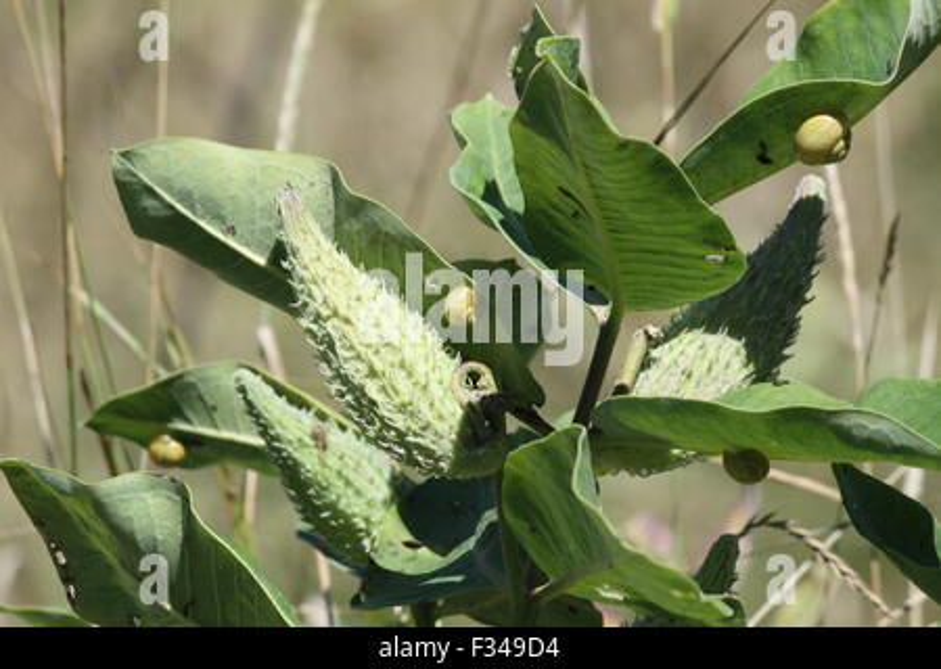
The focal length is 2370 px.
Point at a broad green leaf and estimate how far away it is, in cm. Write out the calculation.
Position in the image: (247, 226)
Endpoints: (113, 155), (540, 389)
Span in the image = sqrt((540 - 113)^2 + (389 - 155)^2) = 487 px
Real span: about 13.2 cm
Distance = focal length * real span / span in the image = 2370 * 13.2 / 487 = 64.2 cm
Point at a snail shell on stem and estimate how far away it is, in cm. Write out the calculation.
Position in the image: (822, 141)
Endpoints: (797, 149), (850, 132)
Span in the image = sqrt((850 - 797)^2 + (149 - 132)^2) = 56 px
Real span: about 1.4 cm
Distance = focal length * real span / span in the image = 2370 * 1.4 / 56 = 59.2 cm
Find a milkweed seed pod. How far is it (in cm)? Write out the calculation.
Position in the image: (730, 327)
Endpoints: (605, 471), (824, 185)
Span in the image = sqrt((824 - 605)^2 + (471 - 185)^2) = 360 px
Real span: about 9.3 cm
Distance = focal length * real span / span in the image = 2370 * 9.3 / 360 = 61.2 cm
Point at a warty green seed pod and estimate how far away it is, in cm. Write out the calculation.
Position in the image: (385, 360)
Endpoints: (279, 195), (473, 475)
Span in the image = sqrt((473 - 279)^2 + (475 - 195)^2) = 341 px
Real span: about 8.6 cm
Distance = focal length * real span / span in the image = 2370 * 8.6 / 341 = 59.8 cm
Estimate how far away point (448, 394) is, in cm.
59.8
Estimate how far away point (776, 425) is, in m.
0.568
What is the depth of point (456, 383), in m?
0.600
